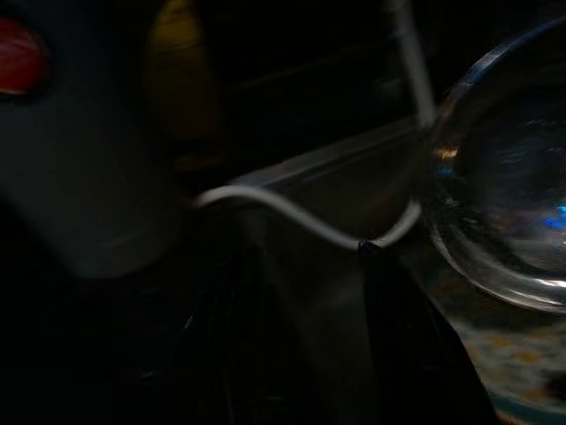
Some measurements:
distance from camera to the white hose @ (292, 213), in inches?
14.4 in
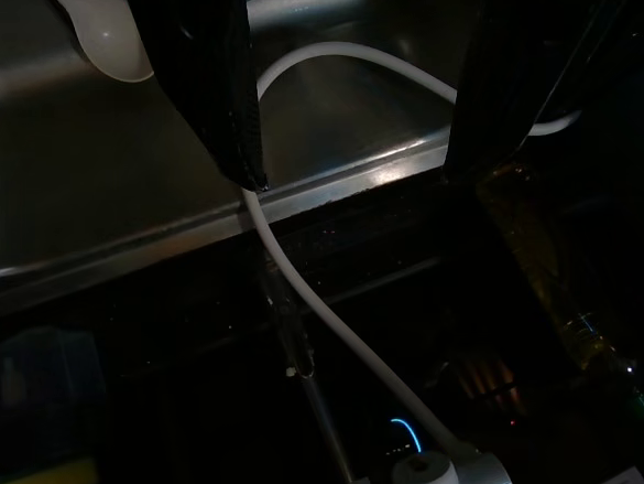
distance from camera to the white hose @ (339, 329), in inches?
13.4 in
